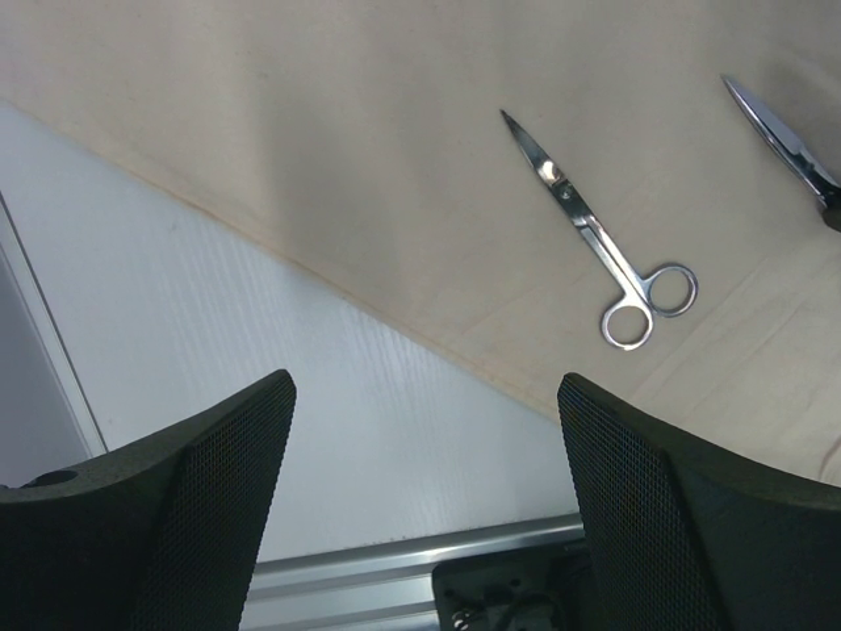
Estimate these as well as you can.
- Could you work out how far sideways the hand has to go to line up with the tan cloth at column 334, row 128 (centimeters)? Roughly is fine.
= 4 left
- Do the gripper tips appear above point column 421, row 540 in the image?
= yes
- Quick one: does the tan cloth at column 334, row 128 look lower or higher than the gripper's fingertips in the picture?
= higher
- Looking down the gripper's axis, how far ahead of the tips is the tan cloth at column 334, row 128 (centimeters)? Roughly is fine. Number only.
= 13
